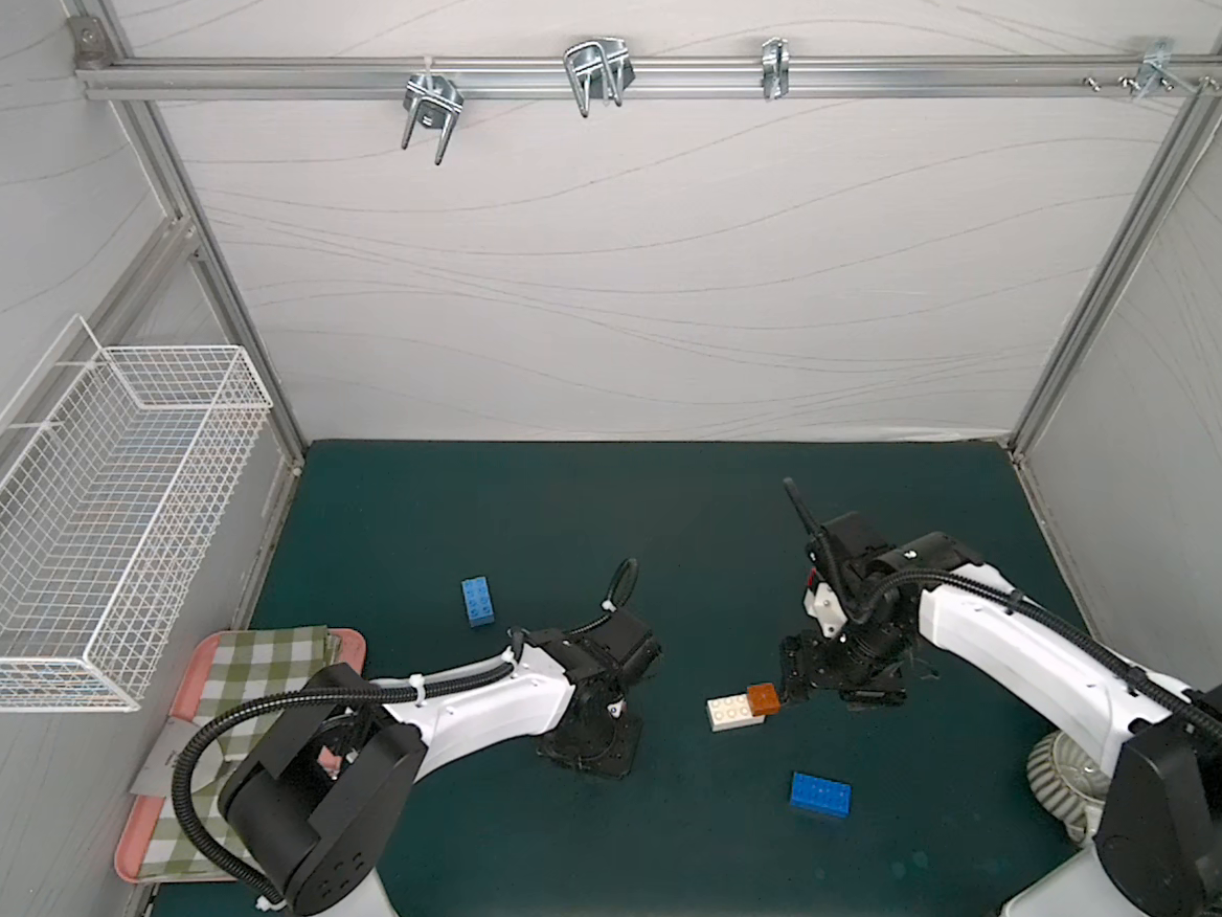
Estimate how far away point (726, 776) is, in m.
0.899
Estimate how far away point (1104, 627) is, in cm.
108.6
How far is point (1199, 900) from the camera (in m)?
0.447
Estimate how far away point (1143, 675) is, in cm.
47.8
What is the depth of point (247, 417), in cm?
78.2
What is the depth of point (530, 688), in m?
0.603
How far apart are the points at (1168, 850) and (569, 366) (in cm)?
92.2
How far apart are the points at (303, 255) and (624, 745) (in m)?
0.745
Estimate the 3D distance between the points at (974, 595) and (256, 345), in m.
0.994
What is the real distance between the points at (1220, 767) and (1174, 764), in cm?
8.4
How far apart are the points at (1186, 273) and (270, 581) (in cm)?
124.7
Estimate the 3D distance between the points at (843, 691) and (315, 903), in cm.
49.8
